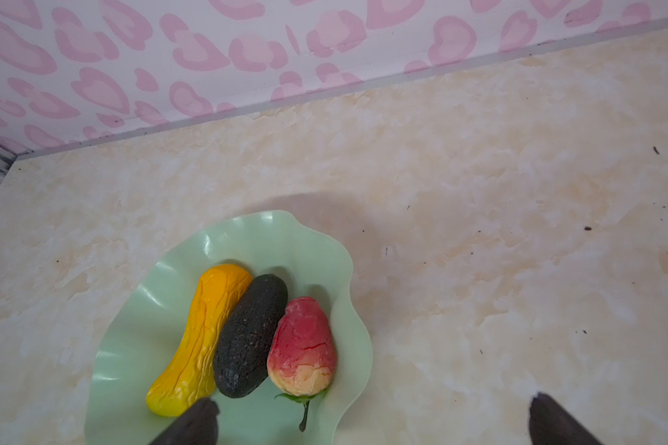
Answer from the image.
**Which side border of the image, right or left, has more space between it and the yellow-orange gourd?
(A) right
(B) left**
(A) right

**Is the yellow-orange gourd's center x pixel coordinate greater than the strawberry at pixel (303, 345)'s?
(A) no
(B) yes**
(A) no

